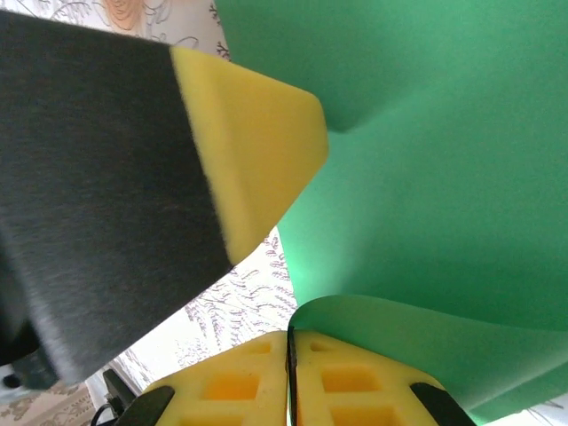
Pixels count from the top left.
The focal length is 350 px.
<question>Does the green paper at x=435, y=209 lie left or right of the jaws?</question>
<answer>right</answer>
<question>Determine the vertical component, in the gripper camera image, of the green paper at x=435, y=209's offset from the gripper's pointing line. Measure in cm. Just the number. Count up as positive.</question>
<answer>3.9</answer>
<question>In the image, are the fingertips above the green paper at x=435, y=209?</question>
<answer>no</answer>
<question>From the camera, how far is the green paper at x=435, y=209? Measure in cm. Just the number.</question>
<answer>7.8</answer>
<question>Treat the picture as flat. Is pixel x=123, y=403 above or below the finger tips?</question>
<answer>below</answer>
